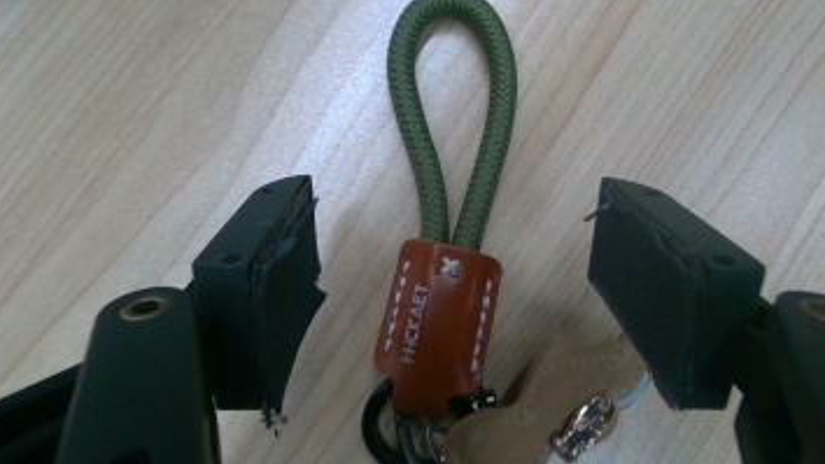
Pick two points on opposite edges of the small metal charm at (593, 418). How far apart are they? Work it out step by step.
Physical size ≈ 1.7 cm
Opposite edges: (560, 452), (611, 401)
Size in the image = sqrt((611 - 560)^2 + (452 - 401)^2) = 72 px
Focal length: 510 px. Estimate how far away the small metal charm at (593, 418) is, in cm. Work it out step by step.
Depth = focal length * physical size / size in the image = 510 * 1.7 / 72 = 12.0 cm
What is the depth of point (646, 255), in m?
0.088
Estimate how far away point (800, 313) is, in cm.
7.0
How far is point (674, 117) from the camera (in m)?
0.136
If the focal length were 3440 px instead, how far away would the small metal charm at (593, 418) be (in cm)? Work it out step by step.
Depth = focal length * physical size / size in the image = 3440 * 1.7 / 72 = 81.2 cm
